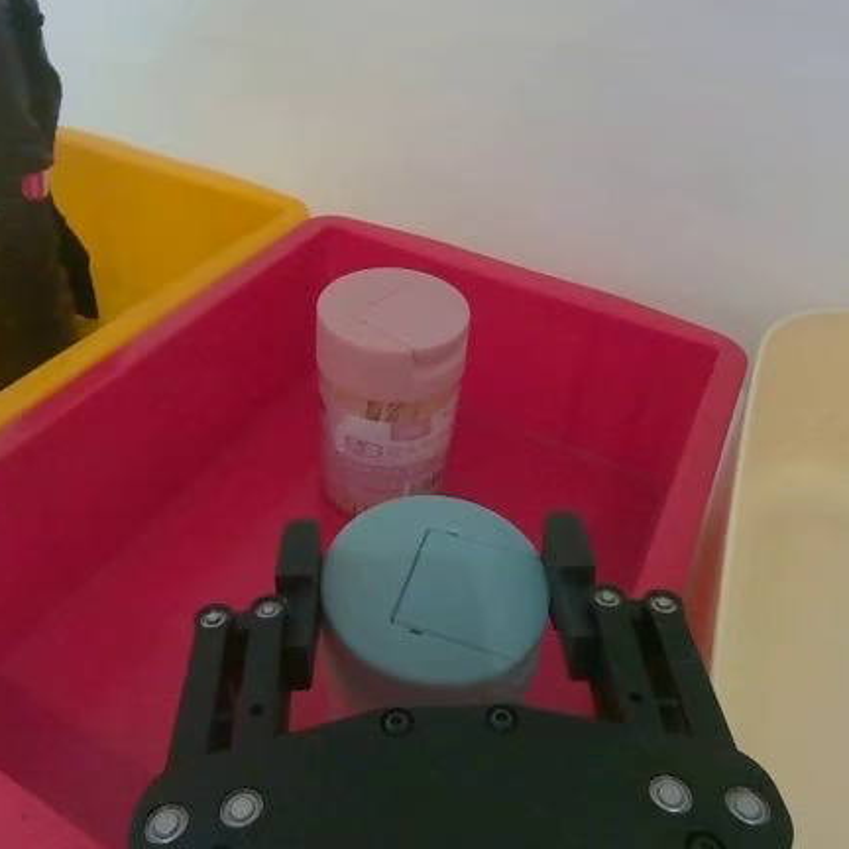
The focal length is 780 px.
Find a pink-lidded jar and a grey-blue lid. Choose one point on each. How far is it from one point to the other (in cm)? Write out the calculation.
Pink-lidded jar: at (390, 388), depth ≈ 24.0 cm
Grey-blue lid: at (433, 594), depth ≈ 16.3 cm
Difference in the image plane ≈ 4.4 cm
Depth difference = 24.0 - 16.3 = 7.7 cm
Distance = √(difference in the image plane² + depth difference²) = √(4.4² + 7.7²) = 8.9 cm
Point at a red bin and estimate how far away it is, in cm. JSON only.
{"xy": [164, 496], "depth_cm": 27.6}
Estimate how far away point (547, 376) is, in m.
0.306
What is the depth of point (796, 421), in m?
0.302
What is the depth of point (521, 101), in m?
0.362
